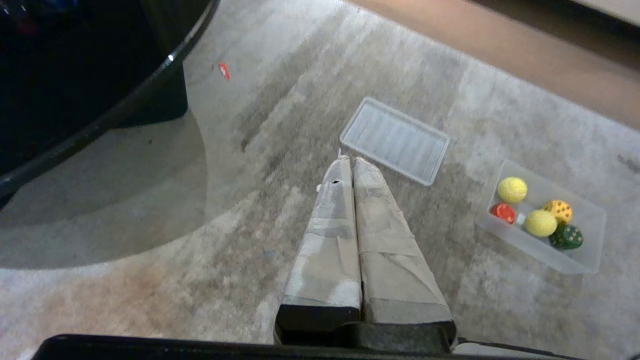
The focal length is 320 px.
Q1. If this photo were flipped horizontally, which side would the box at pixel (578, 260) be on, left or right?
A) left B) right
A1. A) left

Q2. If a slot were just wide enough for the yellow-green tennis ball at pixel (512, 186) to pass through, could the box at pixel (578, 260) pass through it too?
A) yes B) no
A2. B) no

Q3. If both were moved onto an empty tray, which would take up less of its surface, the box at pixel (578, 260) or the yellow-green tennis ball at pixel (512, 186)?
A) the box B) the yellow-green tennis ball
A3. B) the yellow-green tennis ball

